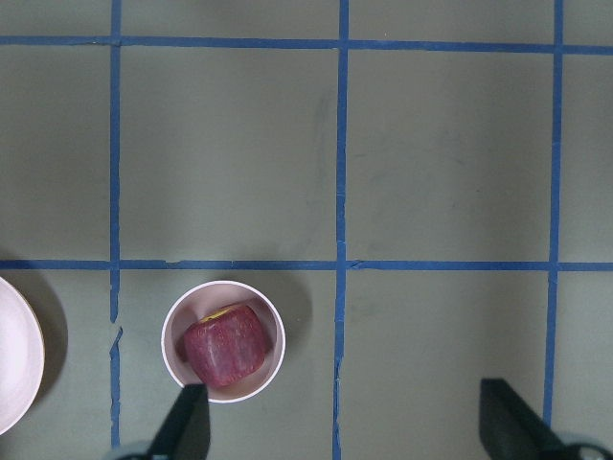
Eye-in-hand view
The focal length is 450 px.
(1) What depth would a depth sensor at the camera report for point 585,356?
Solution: roughly 497 mm
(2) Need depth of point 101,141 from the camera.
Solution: roughly 472 mm
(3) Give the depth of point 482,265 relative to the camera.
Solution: roughly 489 mm
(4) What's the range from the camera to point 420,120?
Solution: roughly 481 mm
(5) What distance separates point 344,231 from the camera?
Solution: roughly 484 mm
